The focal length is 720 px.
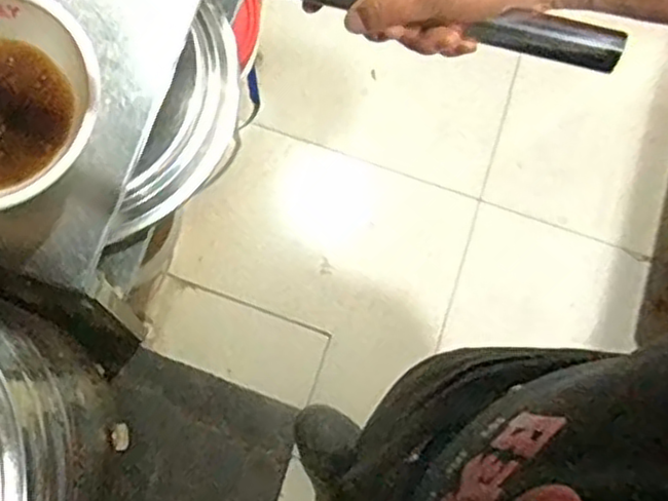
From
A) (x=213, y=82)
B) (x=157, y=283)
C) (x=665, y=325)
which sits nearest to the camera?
(x=213, y=82)

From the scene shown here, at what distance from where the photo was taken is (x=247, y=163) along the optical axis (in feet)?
4.774

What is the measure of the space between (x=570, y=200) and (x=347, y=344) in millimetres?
541

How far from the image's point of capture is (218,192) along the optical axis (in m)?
1.435

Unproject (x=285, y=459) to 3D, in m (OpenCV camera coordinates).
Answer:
(-0.098, 0.385, 1.377)

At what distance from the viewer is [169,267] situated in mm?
1383

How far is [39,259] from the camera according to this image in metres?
0.605

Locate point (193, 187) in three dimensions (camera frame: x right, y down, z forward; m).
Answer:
(-0.194, -0.088, 0.978)

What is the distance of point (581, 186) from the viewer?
1579 millimetres

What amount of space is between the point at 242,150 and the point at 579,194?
0.680 meters

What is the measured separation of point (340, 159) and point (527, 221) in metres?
0.389

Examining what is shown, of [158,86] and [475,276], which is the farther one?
[475,276]

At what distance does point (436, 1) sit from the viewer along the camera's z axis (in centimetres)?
41.8

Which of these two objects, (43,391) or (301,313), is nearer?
(43,391)

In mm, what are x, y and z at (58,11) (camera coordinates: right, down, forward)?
(-227, -198, 557)

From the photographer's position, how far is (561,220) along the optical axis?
1.562 metres

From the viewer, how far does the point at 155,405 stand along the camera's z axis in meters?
1.343

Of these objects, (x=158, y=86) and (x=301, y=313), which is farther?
(x=301, y=313)

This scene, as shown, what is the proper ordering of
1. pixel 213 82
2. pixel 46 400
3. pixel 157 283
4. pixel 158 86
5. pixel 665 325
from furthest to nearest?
pixel 665 325 > pixel 157 283 > pixel 213 82 > pixel 46 400 > pixel 158 86

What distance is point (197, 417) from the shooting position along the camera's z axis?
1.360 m

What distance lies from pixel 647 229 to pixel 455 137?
415 mm

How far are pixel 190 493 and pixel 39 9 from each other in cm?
101.0

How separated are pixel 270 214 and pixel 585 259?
62.1 cm
